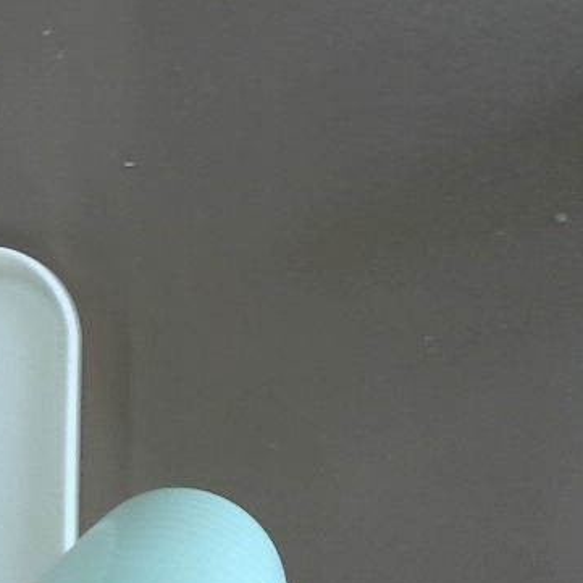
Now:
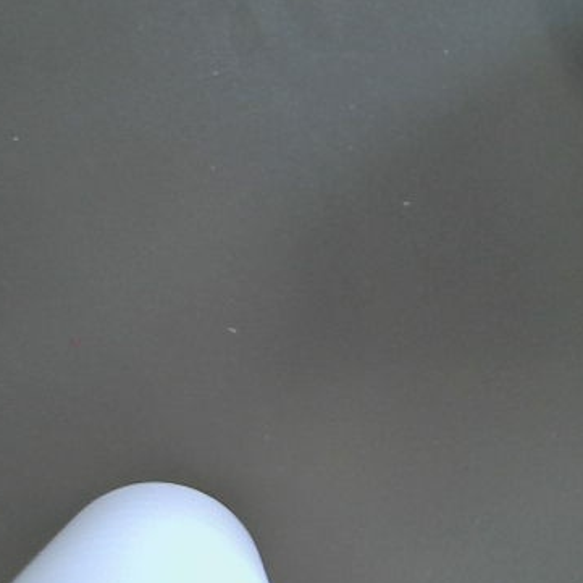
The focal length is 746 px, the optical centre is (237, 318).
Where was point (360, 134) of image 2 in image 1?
out of view
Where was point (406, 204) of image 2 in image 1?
out of view
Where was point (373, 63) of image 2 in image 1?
out of view
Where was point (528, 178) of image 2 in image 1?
out of view
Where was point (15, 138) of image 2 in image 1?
out of view
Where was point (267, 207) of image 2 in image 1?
out of view
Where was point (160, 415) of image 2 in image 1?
out of view
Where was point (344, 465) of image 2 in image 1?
out of view
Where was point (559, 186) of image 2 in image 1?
out of view
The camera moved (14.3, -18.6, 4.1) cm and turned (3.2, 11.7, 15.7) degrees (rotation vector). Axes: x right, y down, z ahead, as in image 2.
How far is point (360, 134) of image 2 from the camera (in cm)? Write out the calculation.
Same point in image 1: out of view, so can't triangulate
Estimated depth ≈ 20.8 cm
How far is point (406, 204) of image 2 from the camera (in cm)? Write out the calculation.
Same point in image 1: out of view, so can't triangulate
Estimated depth ≈ 20.8 cm
